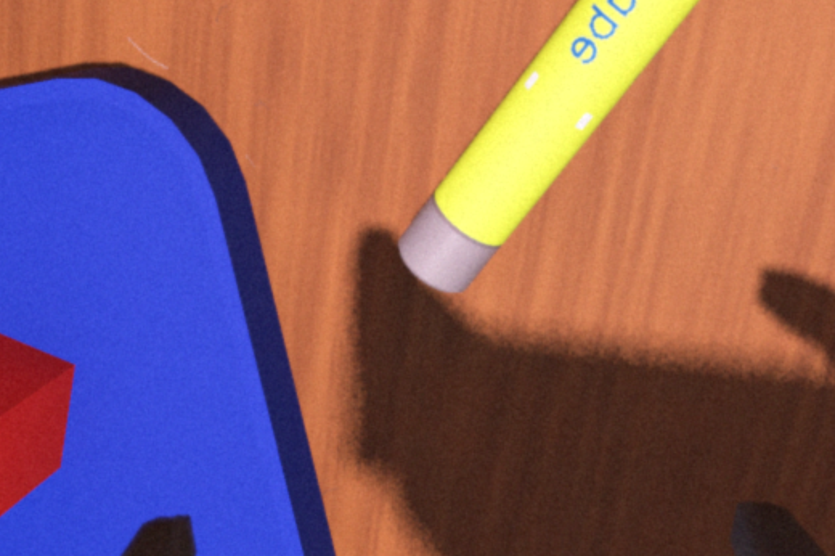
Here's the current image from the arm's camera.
is it lined up with the tray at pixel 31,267 within 0.04 m or not
(Y/N)
N.
Would a move to the left bring the gripper in line with the marker? (Y/N)
N.
The spot at pixel 84,362 on the left side of the tool? (Y/N)
Y.
Would the gripper still be short of the tray after advancing 0.07 m in the direction it points? (Y/N)
Y.
Relative to my fingertips, how far to the side is the spot at pixel 638,539? Give it in metres. Roughly is fine. Just the number. Positive means right.
0.04
So if I just push forward from here, do I pass within 0.05 m of the spot at pixel 354,489? (Y/N)
N.
